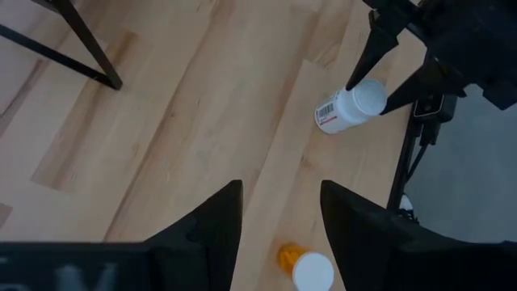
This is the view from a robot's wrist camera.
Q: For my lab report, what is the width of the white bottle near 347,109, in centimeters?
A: approximately 4.4cm
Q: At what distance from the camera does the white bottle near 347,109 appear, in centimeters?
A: approximately 29.9cm
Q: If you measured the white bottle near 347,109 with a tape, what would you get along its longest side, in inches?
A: approximately 3.9in
